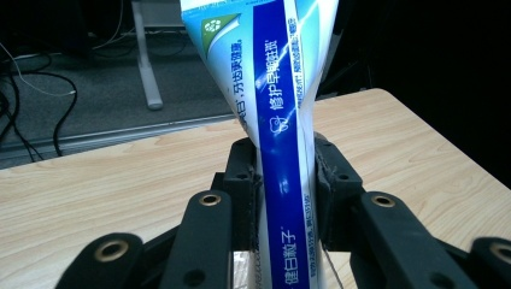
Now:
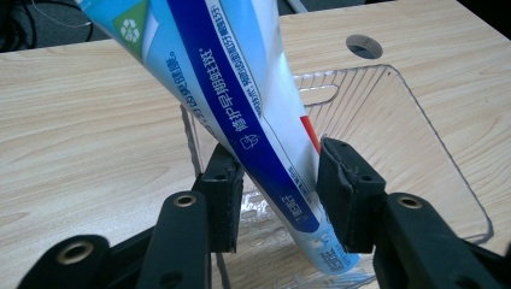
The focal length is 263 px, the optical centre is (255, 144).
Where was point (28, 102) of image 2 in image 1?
[14, 220]
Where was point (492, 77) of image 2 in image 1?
[419, 164]
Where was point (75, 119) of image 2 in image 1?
[57, 234]
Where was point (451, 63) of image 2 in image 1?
[386, 152]
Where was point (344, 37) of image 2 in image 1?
hidden
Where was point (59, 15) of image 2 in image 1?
[44, 84]
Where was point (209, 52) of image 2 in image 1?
moved
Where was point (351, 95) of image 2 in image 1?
hidden
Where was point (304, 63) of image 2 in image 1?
hidden
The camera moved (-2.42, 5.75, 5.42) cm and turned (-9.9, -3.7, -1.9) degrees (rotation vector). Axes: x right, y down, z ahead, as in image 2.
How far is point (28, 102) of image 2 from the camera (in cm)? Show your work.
In image 1: (14, 220)
Lens distortion: small
Corrected for the turn = (14, 220) rotated by (9.9, 3.7, 1.9) degrees = (49, 163)
Parallax in y = 163 − 102 = 61 px
Pixels from centre = 163 − 144 = 19 px
Depth = (focal length × move down − pixels from centre × move ahead) ÷ parallax = (263 × 5.75 − 19 × 5.42) ÷ 61 = (1512.25 − 102.98) ÷ 61 = 1409.27 ÷ 61 = 23.1 cm
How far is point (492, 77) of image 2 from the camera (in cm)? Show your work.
In image 1: (419, 164)
Lens distortion: small
Corrected for the turn = (419, 164) rotated by (9.9, 3.7, 1.9) degrees = (444, 124)
Parallax in x = 444 − 492 = -48 px
Pixels from centre = 444 − 255 = 189 px
Depth = (focal length × move right − pixels from centre × move ahead) ÷ parallax = (263 × (-2.42) − 189 × 5.42) ÷ (-48) = (-636.46 − 1024.38) ÷ (-48) = -1660.84 ÷ (-48) = 34.6 cm
